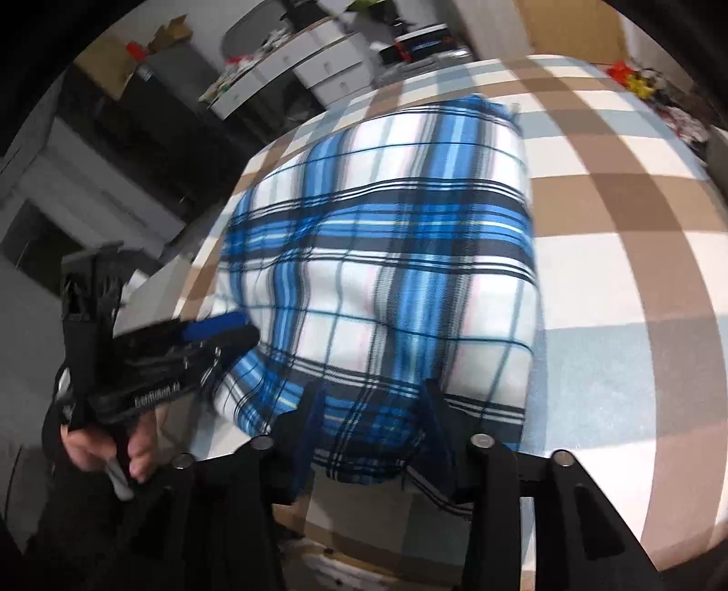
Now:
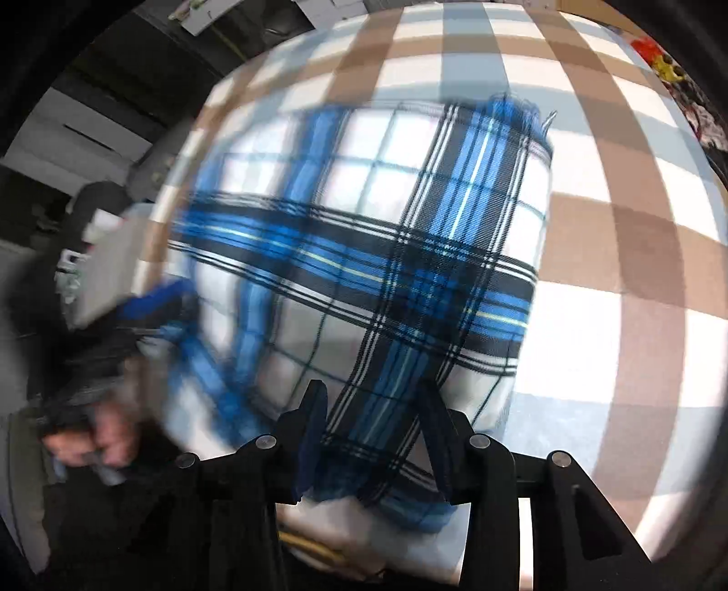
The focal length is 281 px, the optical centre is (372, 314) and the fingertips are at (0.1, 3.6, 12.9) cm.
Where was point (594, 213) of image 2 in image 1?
[574, 183]
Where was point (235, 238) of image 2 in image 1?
[268, 241]
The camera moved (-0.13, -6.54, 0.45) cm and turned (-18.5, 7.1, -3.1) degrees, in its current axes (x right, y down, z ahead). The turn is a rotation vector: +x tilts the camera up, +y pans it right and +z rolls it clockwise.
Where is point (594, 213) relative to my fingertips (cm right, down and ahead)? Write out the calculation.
In image 1: (574, 183)
Lens distortion: too large to triangulate
Estimated depth ≈ 11.5 cm
Right of the camera ≈ 12.7 cm
Down from the camera ≈ -5.8 cm
Offset = (right, down, depth) − fingertips = (12.7, -5.8, 11.5) − (0.1, 3.6, 12.9) = (12.6, -9.4, -1.4) cm
Would the fingertips close on that exact spot? no
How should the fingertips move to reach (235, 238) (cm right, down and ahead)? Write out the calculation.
In image 1: (268, 241)
Lens distortion: large, but it mostly cancels out here
With the camera's turn undone = (268, 241) rotated by (18.5, -7.1, 3.1) degrees = (212, 114)
Disparity in y = 114 − 238 = -124 px
Pixels from centre = 114 − 314 = -200 px
Depth = (focal length × move down − pixels from centre × move ahead) / disparity = (281 × (-6.54) − (-200) × 0.45) / (-124) = (-1837.74 − (-90)) / (-124) = -1747.74 / (-124) = 14.1 cm
Right of the camera ≈ -7.7 cm
Down from the camera ≈ -4.3 cm
Offset = (right, down, depth) − fingertips = (-7.7, -4.3, 14.1) − (0.1, 3.6, 12.9) = (-7.8, -7.9, 1.2) cm
Would the fingertips close on that exact spot? no
